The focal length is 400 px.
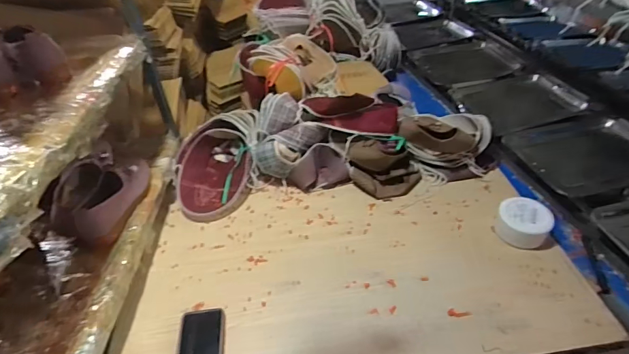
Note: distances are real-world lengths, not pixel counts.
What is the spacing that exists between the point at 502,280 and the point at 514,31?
4.772 ft

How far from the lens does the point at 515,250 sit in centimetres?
84.9

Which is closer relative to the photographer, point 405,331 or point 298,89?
point 405,331

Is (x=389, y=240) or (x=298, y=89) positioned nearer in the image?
(x=389, y=240)

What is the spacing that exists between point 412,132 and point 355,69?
18.29 inches

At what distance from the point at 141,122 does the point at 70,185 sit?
34.6 centimetres

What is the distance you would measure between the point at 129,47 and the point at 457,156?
2.576 feet

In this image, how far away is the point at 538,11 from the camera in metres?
2.128

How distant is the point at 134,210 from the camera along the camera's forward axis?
0.830 m

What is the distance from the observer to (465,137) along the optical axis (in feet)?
3.003

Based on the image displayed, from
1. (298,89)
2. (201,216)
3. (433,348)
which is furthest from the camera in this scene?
(298,89)

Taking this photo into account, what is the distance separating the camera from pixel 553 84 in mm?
1359

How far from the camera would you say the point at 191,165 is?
3.363 feet

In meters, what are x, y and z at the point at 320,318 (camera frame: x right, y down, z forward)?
(0.011, 0.265, 0.749)

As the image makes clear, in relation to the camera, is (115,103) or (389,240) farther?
(115,103)

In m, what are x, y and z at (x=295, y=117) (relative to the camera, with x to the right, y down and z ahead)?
(-0.049, -0.152, 1.014)

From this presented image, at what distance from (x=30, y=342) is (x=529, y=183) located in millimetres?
1139

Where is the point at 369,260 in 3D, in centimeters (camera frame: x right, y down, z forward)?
(11.6, 17.4, 83.3)

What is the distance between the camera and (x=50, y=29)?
960 mm

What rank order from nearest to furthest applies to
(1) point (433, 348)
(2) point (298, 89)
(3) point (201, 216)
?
(1) point (433, 348) → (3) point (201, 216) → (2) point (298, 89)

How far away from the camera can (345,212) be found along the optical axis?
0.937 m

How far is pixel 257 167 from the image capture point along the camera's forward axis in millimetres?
1023

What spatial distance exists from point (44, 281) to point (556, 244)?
102.9 centimetres
